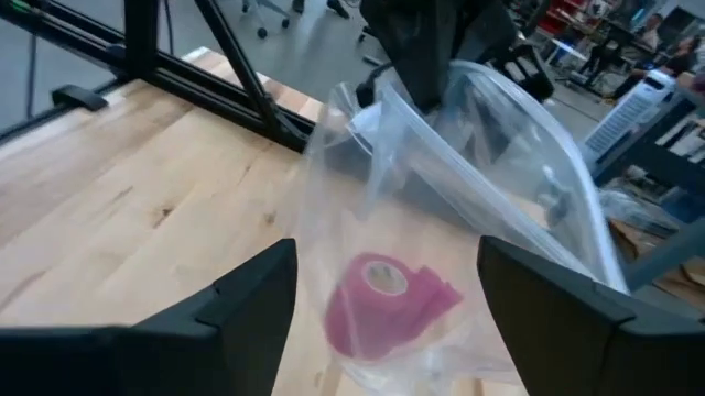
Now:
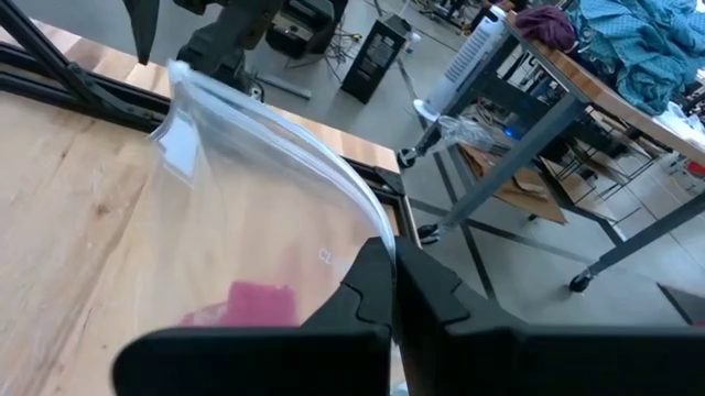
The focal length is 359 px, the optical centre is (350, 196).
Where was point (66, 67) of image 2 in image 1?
[263, 96]
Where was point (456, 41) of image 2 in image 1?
[595, 109]
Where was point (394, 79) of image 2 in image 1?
hidden
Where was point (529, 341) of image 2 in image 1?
on the gripper
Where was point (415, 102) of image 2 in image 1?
[546, 169]
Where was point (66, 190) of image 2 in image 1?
[246, 197]
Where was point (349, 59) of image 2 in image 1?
hidden
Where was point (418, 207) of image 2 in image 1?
hidden
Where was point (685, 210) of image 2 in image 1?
out of view
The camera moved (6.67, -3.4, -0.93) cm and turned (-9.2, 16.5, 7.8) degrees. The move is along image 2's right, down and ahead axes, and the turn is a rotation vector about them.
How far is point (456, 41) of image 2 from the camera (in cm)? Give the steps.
Same point in image 1: (595, 109)
Lens distortion: small
With the camera's turn undone = (595, 109) rotated by (9.2, -16.5, -7.8) degrees = (458, 37)
Parallax in y = 37 - 41 = -4 px, too small to triangulate
Estimated depth ≈ 517.7 cm
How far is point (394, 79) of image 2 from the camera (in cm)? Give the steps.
Same point in image 1: hidden, so can't triangulate
Estimated depth ≈ 322.1 cm
